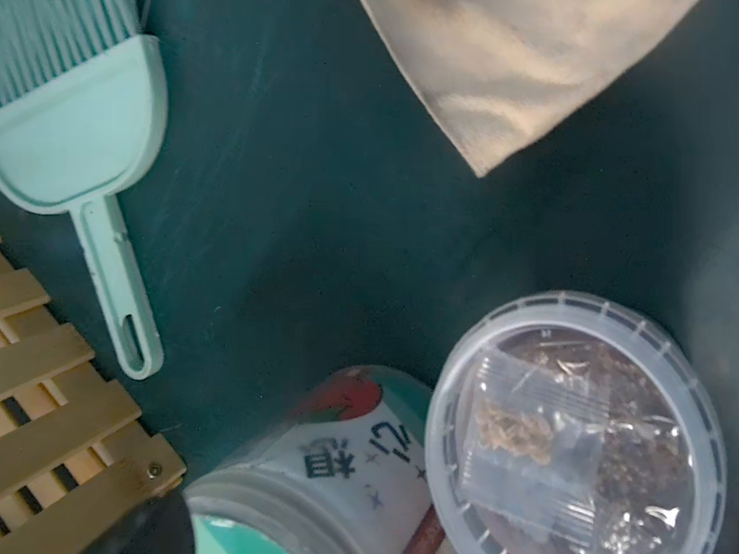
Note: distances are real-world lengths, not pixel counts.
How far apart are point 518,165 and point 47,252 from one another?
24.8 cm

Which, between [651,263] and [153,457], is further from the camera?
[153,457]

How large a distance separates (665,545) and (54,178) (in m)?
0.291

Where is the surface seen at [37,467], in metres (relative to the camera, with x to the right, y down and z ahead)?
(-0.131, 0.069, 0.271)

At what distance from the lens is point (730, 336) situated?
0.581ft

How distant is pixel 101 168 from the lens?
286 millimetres

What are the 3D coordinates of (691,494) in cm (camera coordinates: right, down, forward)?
(7.4, 4.6, 13.2)

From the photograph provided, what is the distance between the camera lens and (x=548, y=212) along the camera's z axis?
19.6cm

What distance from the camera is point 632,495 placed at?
13.6 cm

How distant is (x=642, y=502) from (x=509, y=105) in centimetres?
11.2

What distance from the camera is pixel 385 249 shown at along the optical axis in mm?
231

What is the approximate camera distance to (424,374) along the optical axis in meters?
0.234

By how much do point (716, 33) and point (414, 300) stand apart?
0.135 meters

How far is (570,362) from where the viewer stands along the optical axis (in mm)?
140

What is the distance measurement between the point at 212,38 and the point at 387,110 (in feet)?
0.281

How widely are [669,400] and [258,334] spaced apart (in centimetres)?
18.3

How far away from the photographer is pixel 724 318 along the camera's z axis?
177 mm

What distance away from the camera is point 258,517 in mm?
169

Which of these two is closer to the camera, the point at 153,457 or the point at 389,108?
the point at 389,108

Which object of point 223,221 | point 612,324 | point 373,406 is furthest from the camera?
point 223,221

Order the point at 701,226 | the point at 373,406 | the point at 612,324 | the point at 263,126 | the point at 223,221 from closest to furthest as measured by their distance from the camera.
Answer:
1. the point at 612,324
2. the point at 701,226
3. the point at 373,406
4. the point at 263,126
5. the point at 223,221

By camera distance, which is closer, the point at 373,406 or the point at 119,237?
the point at 373,406

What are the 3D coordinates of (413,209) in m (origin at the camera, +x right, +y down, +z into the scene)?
(0.018, -0.025, 0.221)
